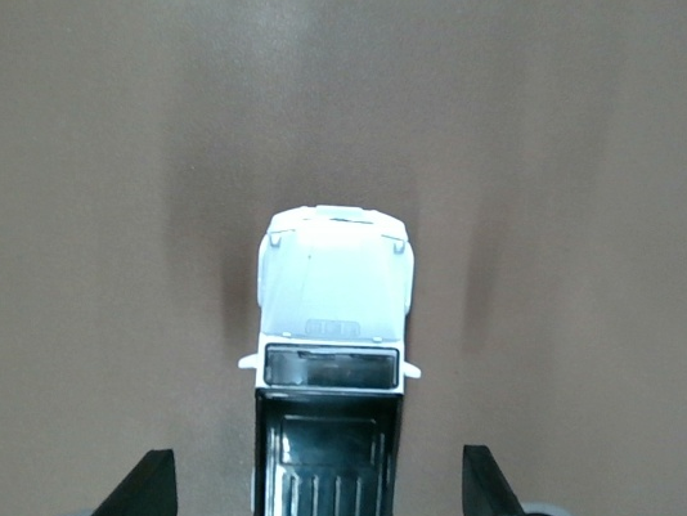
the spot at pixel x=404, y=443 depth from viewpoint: 19.6 centimetres.
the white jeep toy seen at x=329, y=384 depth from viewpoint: 14.3 centimetres.
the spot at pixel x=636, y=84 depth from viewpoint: 17.5 centimetres.
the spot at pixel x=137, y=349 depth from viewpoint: 18.9 centimetres.
